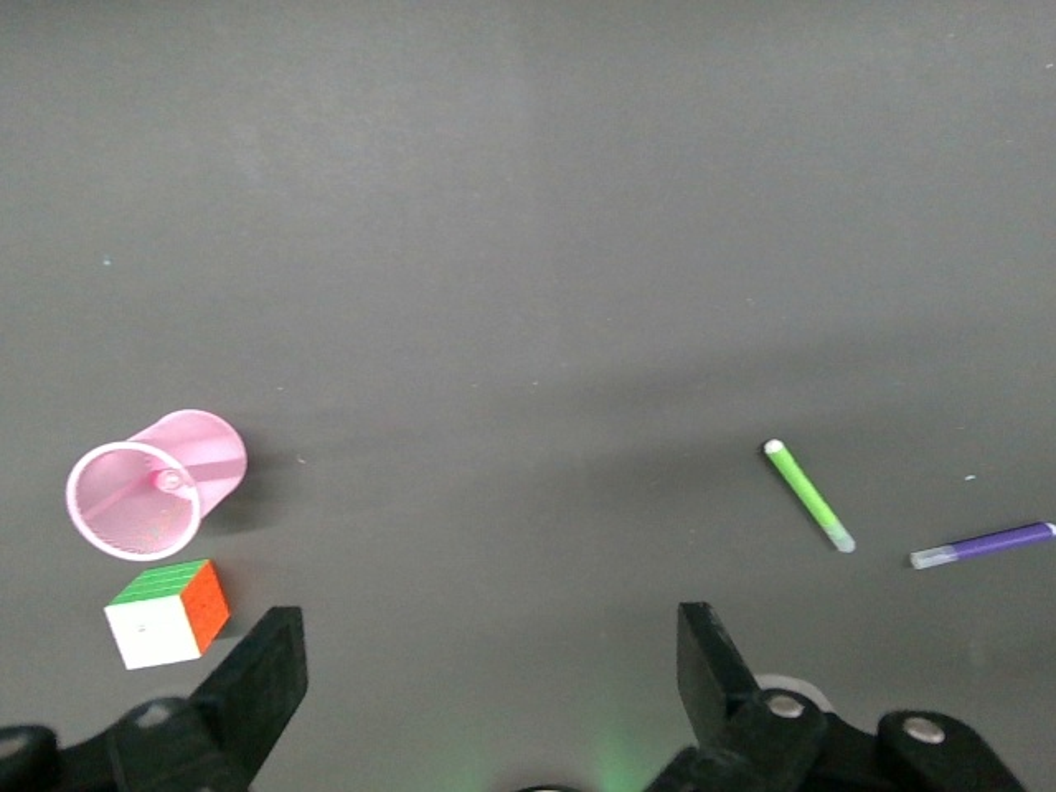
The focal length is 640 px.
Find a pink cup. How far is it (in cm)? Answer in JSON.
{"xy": [141, 494], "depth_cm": 49.7}
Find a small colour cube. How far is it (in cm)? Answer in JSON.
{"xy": [167, 617], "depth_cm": 50.5}
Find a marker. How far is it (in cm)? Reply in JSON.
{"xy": [776, 449], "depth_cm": 54.5}
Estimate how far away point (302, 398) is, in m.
0.53
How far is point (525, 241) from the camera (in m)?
0.50
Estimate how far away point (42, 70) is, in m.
0.45
